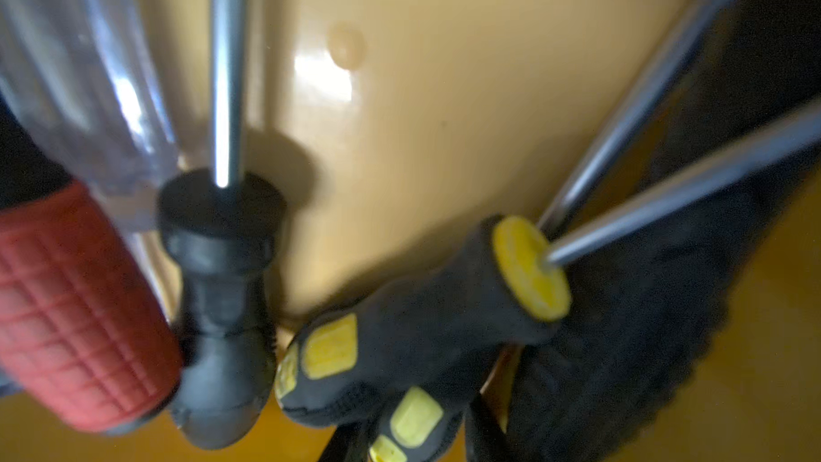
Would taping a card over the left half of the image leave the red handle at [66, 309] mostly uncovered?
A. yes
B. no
B
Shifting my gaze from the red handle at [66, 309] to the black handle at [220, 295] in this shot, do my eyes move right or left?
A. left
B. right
B
